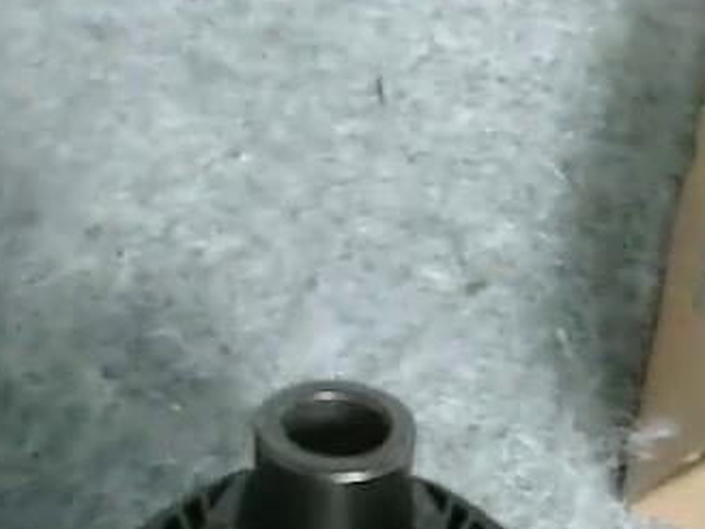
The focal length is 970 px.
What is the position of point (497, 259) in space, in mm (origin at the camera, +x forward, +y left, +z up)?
(208, -31, 1)

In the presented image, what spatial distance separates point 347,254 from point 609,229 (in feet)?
0.196

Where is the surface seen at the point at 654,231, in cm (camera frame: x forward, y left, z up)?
(21.7, -6.8, 0.7)

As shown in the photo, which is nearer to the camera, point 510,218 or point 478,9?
point 510,218

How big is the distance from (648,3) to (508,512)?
5.52 inches

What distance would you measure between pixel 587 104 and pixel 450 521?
0.140 metres

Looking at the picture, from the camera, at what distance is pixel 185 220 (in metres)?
0.203

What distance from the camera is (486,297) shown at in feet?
0.668

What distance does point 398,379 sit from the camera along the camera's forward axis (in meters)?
0.192

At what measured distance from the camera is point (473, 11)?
9.50 inches

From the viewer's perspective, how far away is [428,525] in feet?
0.385

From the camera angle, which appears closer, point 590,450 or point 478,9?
point 590,450

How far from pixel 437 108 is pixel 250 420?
87 mm

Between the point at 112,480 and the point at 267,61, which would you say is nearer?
the point at 112,480

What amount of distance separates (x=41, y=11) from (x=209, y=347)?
9.0 cm

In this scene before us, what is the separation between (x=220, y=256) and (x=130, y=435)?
0.136 feet

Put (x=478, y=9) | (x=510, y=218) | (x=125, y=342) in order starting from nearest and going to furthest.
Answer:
1. (x=125, y=342)
2. (x=510, y=218)
3. (x=478, y=9)

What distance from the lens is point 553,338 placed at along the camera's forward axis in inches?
7.92

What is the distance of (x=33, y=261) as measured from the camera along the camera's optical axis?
19.5cm

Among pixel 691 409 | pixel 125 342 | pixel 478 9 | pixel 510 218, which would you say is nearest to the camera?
pixel 691 409

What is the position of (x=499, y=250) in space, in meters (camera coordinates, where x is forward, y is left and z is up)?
(0.210, -0.032, 0.003)

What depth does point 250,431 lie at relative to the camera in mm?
183

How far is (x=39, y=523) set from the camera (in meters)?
0.171
